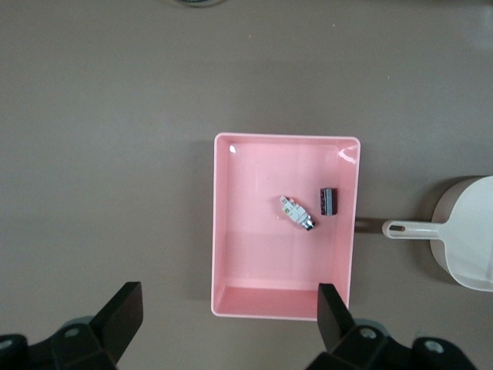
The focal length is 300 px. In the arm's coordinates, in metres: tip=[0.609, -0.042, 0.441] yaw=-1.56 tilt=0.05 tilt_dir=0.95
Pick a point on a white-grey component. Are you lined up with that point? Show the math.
White-grey component: pixel (291, 208)
Where the gripper would land: (252, 205)
Gap right in the picture: about 0.076 m
Gap up in the picture: about -0.004 m
Picture right, in the arm's axes = (cos(yaw), sin(yaw)) = (cos(-1.56), sin(-1.56)) = (0.011, -1.000)
Picture up, in the arm's axes = (-sin(yaw), cos(yaw)) = (1.000, 0.011)
Move = gap right * picture right + gap up * picture up = 0.076 * (0.011, -1.000) + (-0.004) * (1.000, 0.011) = (-0.003, -0.076) m
Goal = tip + move = (0.609, -0.042) + (-0.003, -0.076) = (0.606, -0.118) m
Distance to move = sqrt((-0.003)^2 + (-0.076)^2) = 0.076 m
Lined up (within 0.02 m)? 0.076 >= 0.02, so no
